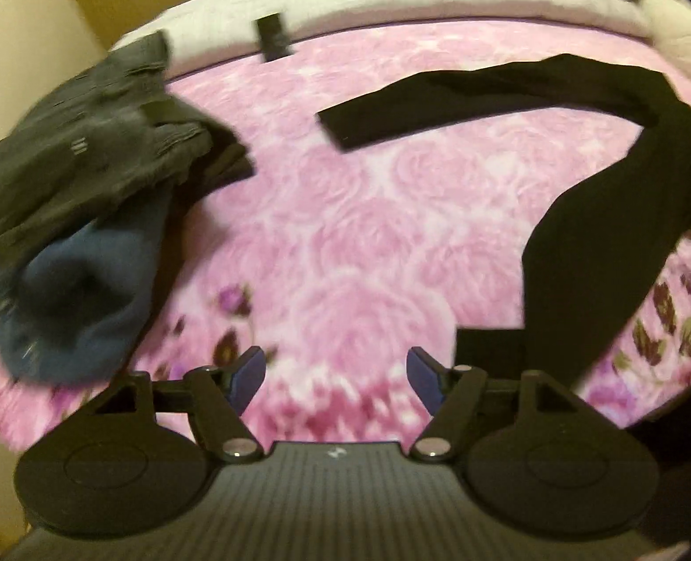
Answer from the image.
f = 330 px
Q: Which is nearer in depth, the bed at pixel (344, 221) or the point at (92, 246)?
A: Of the bed at pixel (344, 221) and the point at (92, 246), the camera is closer to the point at (92, 246).
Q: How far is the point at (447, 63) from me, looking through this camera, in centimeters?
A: Measured from the camera, the point at (447, 63) is 52 centimeters away.
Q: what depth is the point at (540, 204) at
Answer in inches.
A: Relative to the camera, the point at (540, 204) sits at a depth of 13 inches.
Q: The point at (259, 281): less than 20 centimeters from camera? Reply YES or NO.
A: NO.
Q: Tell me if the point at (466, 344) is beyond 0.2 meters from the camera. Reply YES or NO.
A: YES.
